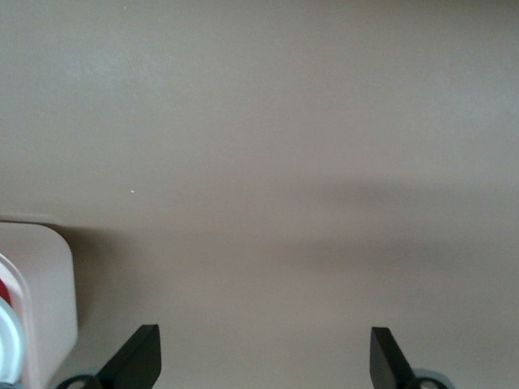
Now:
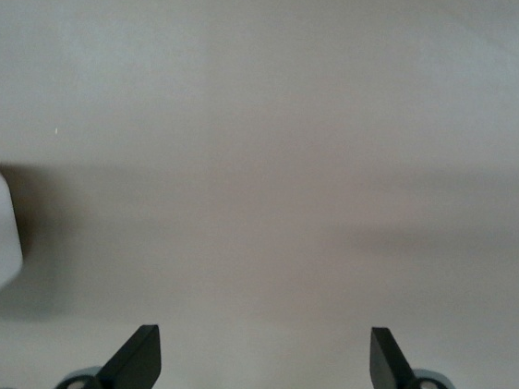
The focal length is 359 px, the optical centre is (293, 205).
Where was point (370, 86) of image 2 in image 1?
[471, 151]
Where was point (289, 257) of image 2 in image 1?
[375, 324]
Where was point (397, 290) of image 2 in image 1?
[483, 355]
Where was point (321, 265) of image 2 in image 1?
[408, 332]
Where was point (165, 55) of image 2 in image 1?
[263, 115]
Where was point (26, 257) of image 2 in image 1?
[80, 329]
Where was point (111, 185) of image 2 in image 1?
[188, 250]
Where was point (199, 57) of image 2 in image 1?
[299, 118]
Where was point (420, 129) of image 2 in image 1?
[516, 194]
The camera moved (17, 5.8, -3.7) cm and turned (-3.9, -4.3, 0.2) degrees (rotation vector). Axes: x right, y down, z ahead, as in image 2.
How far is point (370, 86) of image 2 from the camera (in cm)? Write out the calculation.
Match in image 1: (471, 151)
Lens distortion: small
Without the rotation = (471, 151) rotated by (3.9, 4.3, -0.2) degrees = (508, 122)
Parallax in x = 508 − 370 = 138 px
Pixels from centre = 508 − 293 = 215 px
Depth = (focal length × move right − pixels from centre × move ahead) / parallax = (359 × 17 − 215 × (-3.7)) / 138 = (6103 − (-795.5)) / 138 = 6898.5 / 138 = 50.0 cm
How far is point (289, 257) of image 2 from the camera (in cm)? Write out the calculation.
Match in image 1: (375, 324)
Lens distortion: small
Without the rotation = (375, 324) rotated by (3.9, 4.3, -0.2) degrees = (402, 299)
Parallax in x = 402 − 289 = 113 px
Pixels from centre = 402 − 293 = 109 px
Depth = (focal length × move right − pixels from centre × move ahead) / parallax = (359 × 17 − 109 × (-3.7)) / 113 = (6103 − (-403.3)) / 113 = 6506.3 / 113 = 57.6 cm
